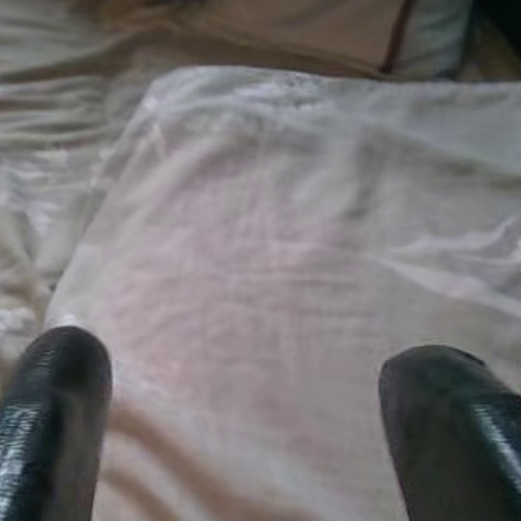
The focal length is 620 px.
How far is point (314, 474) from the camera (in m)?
0.255
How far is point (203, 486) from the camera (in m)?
0.248
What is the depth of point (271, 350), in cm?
29.6
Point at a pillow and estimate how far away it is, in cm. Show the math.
Location: (383, 20)
Edges: (198, 22), (468, 22)
Apparent size = 468 − 198 = 270 px
Actual size ≈ 30.2 cm
Distance from the camera = focal length × actual size ÷ apparent size = 620 × 30.2 ÷ 270 = 69.3 cm
